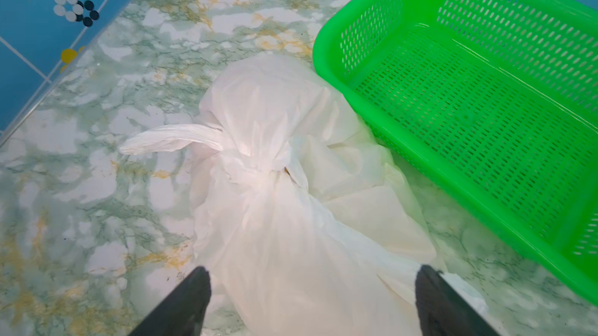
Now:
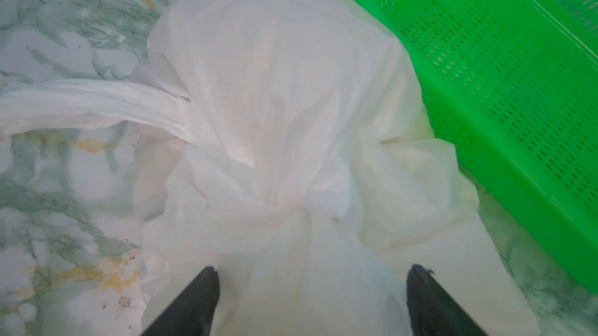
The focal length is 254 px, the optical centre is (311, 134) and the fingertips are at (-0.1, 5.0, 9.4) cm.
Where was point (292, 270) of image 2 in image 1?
[268, 200]
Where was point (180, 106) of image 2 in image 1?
[217, 133]
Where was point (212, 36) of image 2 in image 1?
[231, 97]
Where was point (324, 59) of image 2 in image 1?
[281, 101]
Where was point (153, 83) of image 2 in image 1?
[203, 123]
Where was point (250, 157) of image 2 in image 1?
[249, 151]
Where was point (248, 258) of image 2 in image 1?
[247, 199]
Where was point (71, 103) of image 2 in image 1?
[165, 136]
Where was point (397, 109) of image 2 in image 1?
[335, 125]
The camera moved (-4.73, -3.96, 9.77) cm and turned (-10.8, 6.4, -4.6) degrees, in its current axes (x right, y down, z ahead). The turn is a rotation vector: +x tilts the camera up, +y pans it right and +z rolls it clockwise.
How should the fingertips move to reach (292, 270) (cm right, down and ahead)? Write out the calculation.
In image 1: (268, 200)
Lens distortion: small
Corrected for the turn = (268, 200) rotated by (10.8, -6.4, 4.6) degrees = (237, 147)
Parallax in y = 147 - 270 = -123 px
Pixels from centre = 147 - 134 = 13 px
Depth = (focal length * move down - pixels from centre * move ahead) / parallax = (254 * (-3.96) - 13 * 9.77) / (-123) = (-1005.84 - 127.01) / (-123) = -1132.85 / (-123) = 9.2 cm
Right of the camera: about -0.7 cm
Down from the camera: about 4.7 cm
Offset = (right, down, depth) - fingertips = (-0.7, 4.7, 9.2) - (-0.1, 5.0, 9.4) = (-0.6, -0.3, -0.2) cm
Between the fingers? yes
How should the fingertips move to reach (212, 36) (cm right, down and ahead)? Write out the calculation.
In image 1: (231, 97)
Lens distortion: small, but non-square pixels can throw off triangulation
Depth by eye: about 10.7 cm
Right of the camera: about -4.2 cm
Down from the camera: about -3.9 cm
Offset = (right, down, depth) - fingertips = (-4.2, -3.9, 10.7) - (-0.1, 5.0, 9.4) = (-4.1, -8.9, 1.3) cm
Between the fingers? no
